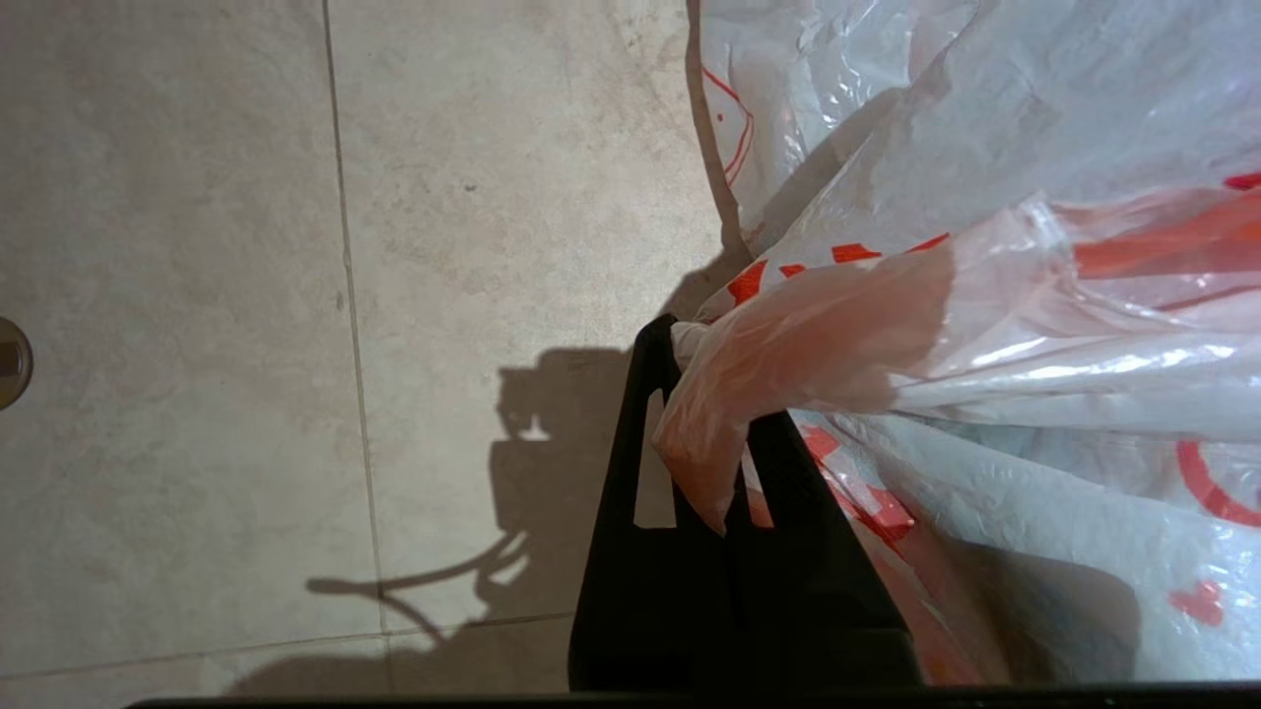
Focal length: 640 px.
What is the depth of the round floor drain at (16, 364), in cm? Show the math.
Physical size ≈ 4.3 cm
Opposite edges: (16, 326), (16, 399)
Size in pixels = 399 − 326 = 73 px
Distance from the camera = focal length × physical size / size in pixels = 640 × 4.3 / 73 = 37.7 cm
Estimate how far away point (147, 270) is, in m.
0.375
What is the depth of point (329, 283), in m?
0.375
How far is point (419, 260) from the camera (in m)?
0.376
